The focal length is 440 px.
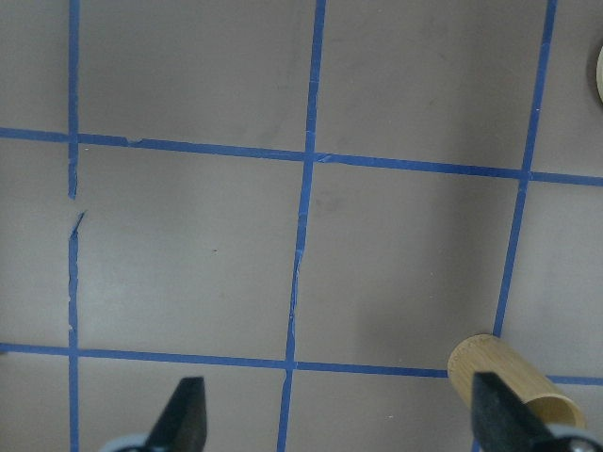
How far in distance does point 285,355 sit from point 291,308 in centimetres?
5.7

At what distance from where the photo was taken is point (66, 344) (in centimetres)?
49.1

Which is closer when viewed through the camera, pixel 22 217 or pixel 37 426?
pixel 22 217

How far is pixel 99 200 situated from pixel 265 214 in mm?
176

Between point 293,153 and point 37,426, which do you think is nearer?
point 293,153

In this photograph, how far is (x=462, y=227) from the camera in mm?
485

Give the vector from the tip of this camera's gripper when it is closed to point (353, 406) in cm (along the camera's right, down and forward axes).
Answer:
(4.8, 15.6, 35.8)

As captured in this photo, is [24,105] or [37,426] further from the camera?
[37,426]

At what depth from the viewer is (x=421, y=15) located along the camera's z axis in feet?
1.457

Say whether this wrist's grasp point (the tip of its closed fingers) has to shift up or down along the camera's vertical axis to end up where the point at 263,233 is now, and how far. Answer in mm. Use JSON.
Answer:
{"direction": "up", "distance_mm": 50}

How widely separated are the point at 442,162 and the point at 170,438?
42.3 cm

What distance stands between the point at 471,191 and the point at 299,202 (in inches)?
7.42

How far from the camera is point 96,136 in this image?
452 mm

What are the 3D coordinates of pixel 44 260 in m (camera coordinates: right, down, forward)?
(-0.280, 0.037, 0.473)

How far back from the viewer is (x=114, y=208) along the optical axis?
46.6 centimetres

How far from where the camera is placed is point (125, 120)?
45.0 centimetres

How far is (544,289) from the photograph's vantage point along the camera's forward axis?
0.502 meters

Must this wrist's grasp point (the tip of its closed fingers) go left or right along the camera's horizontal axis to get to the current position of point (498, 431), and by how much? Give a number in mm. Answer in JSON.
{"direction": "right", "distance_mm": 44}

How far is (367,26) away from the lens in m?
0.444

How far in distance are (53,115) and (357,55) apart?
31.7 centimetres

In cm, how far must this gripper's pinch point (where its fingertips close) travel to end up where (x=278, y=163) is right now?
33.1

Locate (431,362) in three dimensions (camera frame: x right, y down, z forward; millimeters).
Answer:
(149, 159, 512)

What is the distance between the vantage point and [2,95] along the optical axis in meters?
0.441

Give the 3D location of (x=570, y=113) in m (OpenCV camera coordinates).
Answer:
(0.286, -0.121, 0.467)

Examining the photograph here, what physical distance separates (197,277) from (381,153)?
0.241 m
